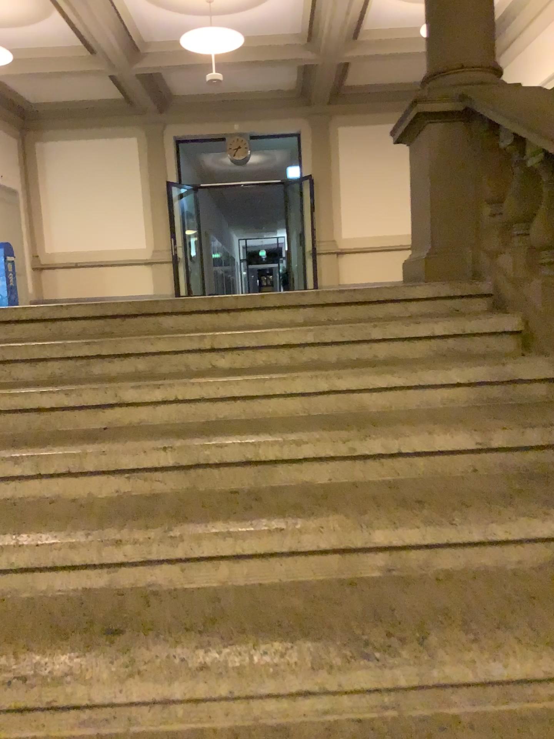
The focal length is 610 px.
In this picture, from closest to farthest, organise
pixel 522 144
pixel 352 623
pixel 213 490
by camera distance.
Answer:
pixel 352 623
pixel 213 490
pixel 522 144

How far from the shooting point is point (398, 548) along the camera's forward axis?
5.31 feet

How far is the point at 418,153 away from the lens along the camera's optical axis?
3205 millimetres

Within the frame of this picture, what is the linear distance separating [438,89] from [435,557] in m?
2.36

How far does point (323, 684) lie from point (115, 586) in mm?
621

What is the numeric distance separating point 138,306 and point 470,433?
65.9 inches

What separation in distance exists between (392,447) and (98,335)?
1460 millimetres

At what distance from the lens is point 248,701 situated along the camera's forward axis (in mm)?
1299

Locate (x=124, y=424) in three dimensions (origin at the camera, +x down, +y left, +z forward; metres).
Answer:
(0.22, 0.53, 2.13)

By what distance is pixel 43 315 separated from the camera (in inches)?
116

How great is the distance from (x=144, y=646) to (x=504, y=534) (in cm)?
93

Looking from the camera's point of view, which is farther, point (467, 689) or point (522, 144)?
point (522, 144)

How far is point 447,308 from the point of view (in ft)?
9.06

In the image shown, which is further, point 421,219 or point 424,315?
point 421,219

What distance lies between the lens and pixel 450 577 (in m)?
1.58

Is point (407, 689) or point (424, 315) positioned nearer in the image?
point (407, 689)

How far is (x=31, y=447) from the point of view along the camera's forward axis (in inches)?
80.8

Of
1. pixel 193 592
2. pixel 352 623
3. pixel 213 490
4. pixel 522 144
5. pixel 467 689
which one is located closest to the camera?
pixel 467 689

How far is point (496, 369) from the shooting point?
2.31m

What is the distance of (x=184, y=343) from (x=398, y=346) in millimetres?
885

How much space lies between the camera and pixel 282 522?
1.64 m

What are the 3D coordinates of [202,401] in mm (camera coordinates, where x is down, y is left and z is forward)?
(145, 268, 2232)

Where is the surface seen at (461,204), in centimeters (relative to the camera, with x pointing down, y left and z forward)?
(-80, -95, 315)
